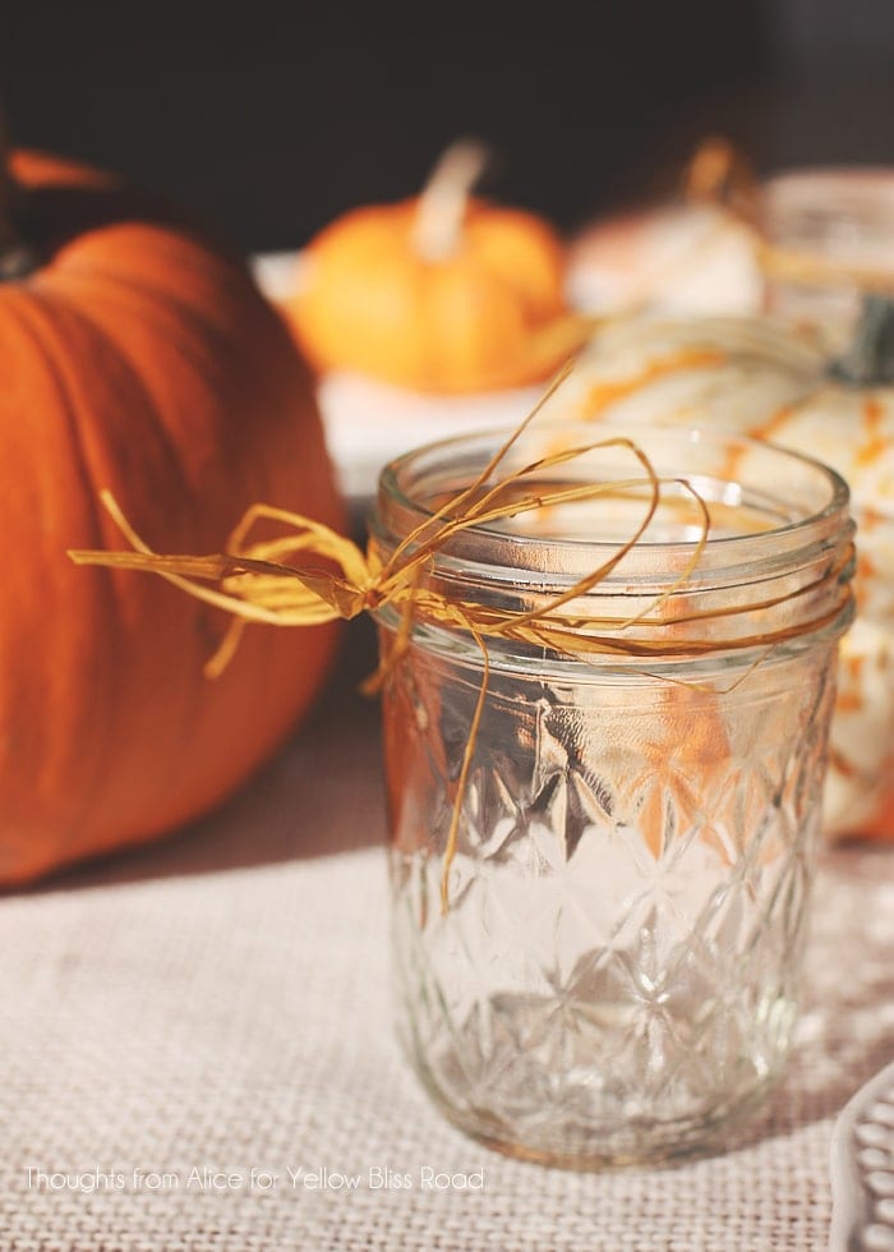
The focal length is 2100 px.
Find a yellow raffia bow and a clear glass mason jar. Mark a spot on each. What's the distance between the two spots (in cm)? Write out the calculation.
Yellow raffia bow: at (401, 584), depth ≈ 28.3 cm
Clear glass mason jar: at (612, 795), depth ≈ 29.3 cm
Offset across the image ≈ 4.1 cm
Depth offset = 29.3 - 28.3 = 1.0 cm
Distance = sqrt(offset across the image^2 + depth offset^2) = sqrt(4.1^2 + 1.0^2) = 4.2 cm
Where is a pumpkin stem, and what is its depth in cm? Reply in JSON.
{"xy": [447, 201], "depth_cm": 68.1}
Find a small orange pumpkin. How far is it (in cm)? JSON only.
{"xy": [434, 290], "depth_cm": 64.5}
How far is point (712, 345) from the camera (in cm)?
39.6
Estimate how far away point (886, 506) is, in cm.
35.9
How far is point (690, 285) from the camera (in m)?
0.640
